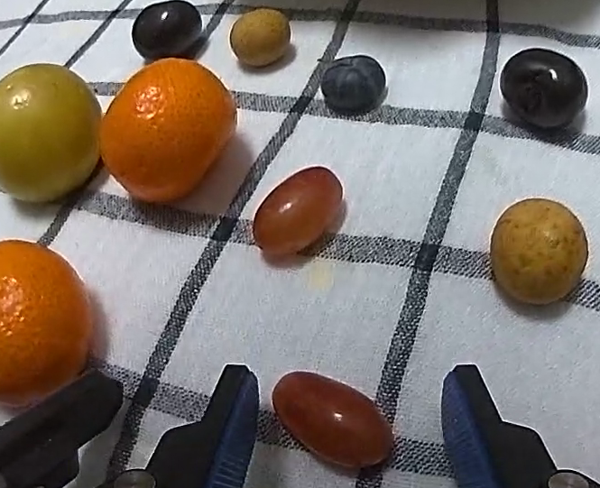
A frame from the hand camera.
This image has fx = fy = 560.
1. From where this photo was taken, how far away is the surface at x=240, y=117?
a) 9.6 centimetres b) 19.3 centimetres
b)
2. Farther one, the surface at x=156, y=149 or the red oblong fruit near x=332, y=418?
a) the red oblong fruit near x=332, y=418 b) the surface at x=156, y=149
b)
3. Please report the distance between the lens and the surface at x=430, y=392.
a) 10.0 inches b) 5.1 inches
b)
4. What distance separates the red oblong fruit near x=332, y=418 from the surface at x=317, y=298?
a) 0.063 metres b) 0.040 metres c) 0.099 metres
b)
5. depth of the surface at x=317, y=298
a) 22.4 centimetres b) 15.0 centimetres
b)
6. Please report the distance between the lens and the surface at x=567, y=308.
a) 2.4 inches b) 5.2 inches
b)
